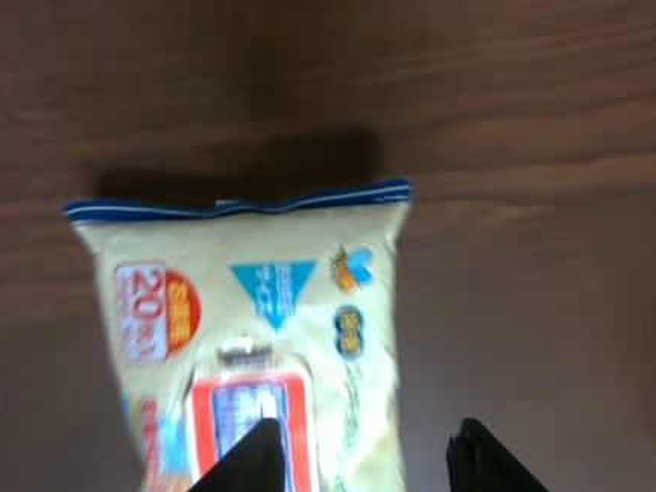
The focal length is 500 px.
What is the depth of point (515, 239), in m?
0.242
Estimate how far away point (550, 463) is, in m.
0.251
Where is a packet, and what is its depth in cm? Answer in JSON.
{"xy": [246, 286], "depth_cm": 17.8}
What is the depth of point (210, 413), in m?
0.180
